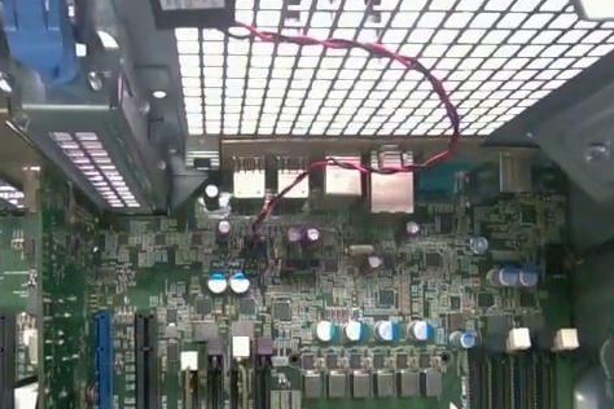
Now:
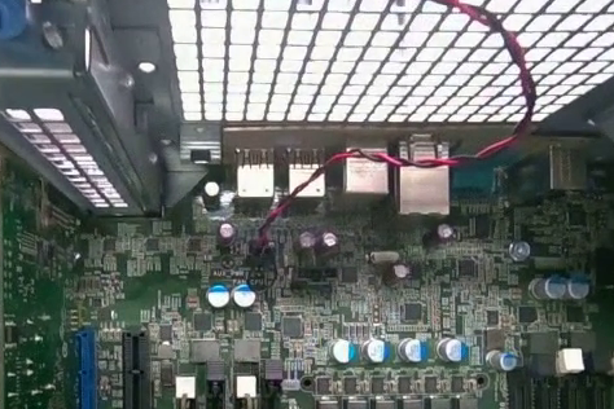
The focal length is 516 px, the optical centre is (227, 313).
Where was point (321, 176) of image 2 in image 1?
[305, 180]
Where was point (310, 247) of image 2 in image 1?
[296, 241]
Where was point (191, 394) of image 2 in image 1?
[193, 366]
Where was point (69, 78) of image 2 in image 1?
[106, 111]
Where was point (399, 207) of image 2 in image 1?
[371, 207]
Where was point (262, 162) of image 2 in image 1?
[255, 168]
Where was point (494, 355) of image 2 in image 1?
[456, 335]
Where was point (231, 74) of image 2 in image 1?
[227, 99]
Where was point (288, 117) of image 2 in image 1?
[275, 131]
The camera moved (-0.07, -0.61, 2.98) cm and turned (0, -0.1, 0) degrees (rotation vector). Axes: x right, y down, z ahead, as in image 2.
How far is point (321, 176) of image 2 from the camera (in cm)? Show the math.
Same point in image 1: (305, 180)
Lens distortion: small
Without the rotation = (305, 180) rotated by (0, 0.1, 0) degrees = (306, 180)
Shift in x = 306 - 321 = -15 px
Pixels from centre = 306 - 227 = 79 px
Depth = (focal length · move right - pixels from centre · move ahead) / shift = (516 · (-0.07) - 79 · 2.98) / (-15) = (-36.12 - 235.42) / (-15) = -271.54 / (-15) = 18.1 cm
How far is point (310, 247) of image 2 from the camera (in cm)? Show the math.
Same point in image 1: (296, 241)
Lens distortion: small
Without the rotation = (296, 241) rotated by (0, 0.1, 0) degrees = (297, 241)
Shift in x = 297 - 310 = -13 px
Pixels from centre = 297 - 227 = 70 px
Depth = (focal length · move right - pixels from centre · move ahead) / shift = (516 · (-0.07) - 70 · 2.98) / (-13) = (-36.12 - 208.6) / (-13) = -244.72 / (-13) = 18.8 cm
